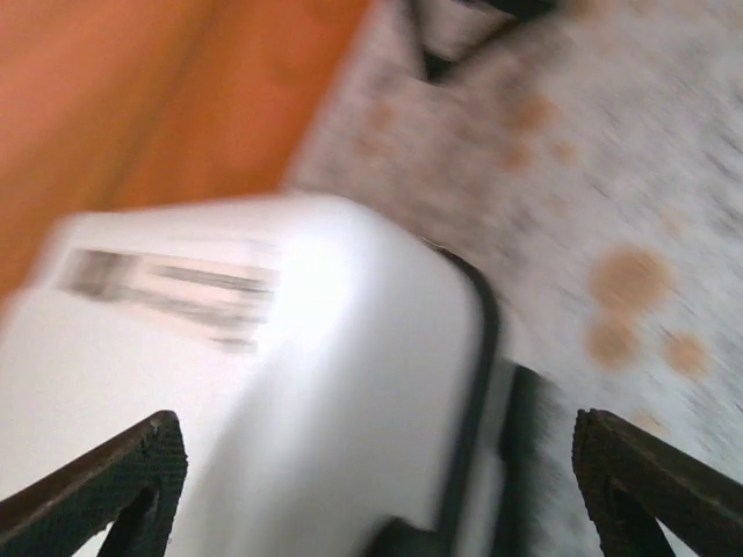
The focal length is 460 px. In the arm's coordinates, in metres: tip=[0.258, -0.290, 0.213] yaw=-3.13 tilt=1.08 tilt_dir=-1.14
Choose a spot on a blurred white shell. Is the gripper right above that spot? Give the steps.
Blurred white shell: pixel (290, 383)
Where the gripper would land: (621, 477)
Gap right in the picture ≈ -0.049 m
Gap up in the picture ≈ 0.022 m
Picture right, in the arm's axes = (cos(yaw), sin(yaw)) = (cos(-3.13), sin(-3.13)) = (-1.000, -0.012)
Picture up, in the arm's axes = (-sin(yaw), cos(yaw)) = (0.012, -1.000)
Move = gap right · picture right + gap up · picture up = -0.049 · (-1.000, -0.012) + 0.022 · (0.012, -1.000) = (0.049, -0.021) m
New position = tip + move = (0.258, -0.290) + (0.049, -0.021) = (0.307, -0.311) m
Distance to move = √(0.049² + (-0.021)²) = 0.053 m
Lined up (within 0.02 m)? 0.053 ≥ 0.02, so no
